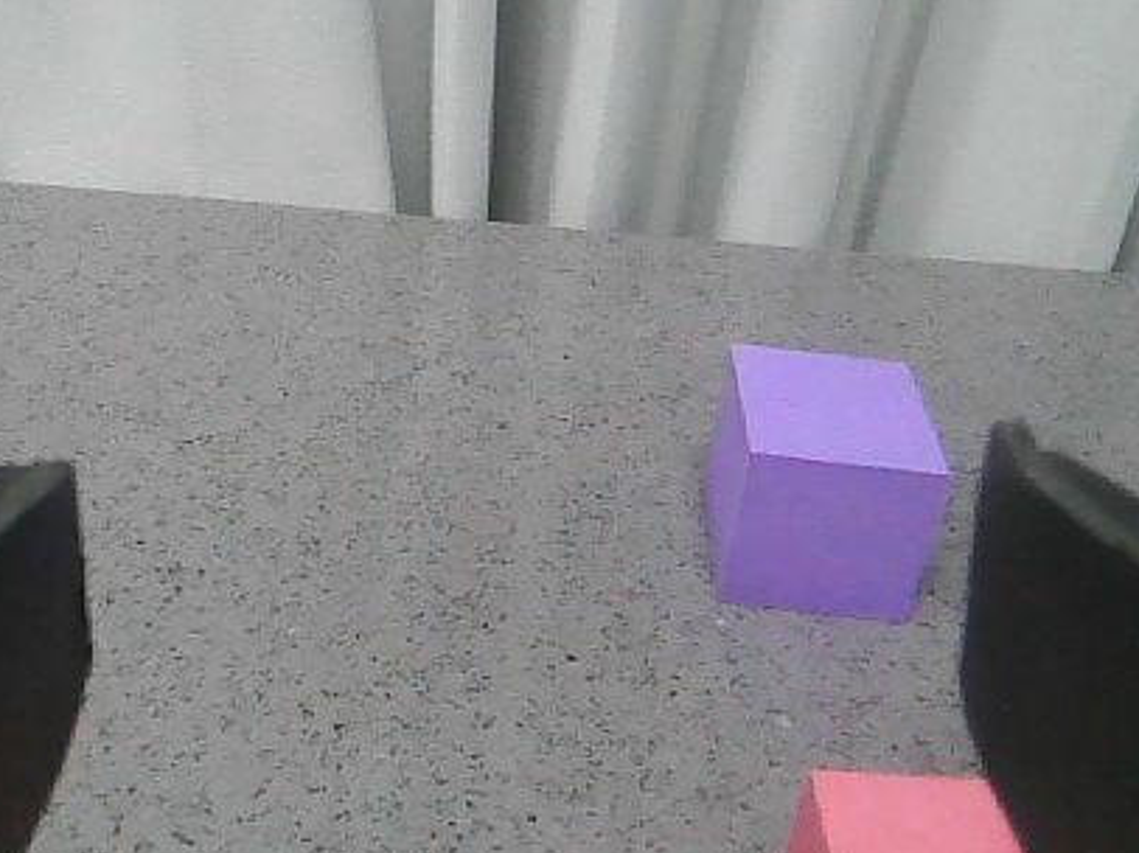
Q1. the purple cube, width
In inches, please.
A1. 3.1 in

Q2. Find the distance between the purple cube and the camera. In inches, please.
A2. 16.3 in

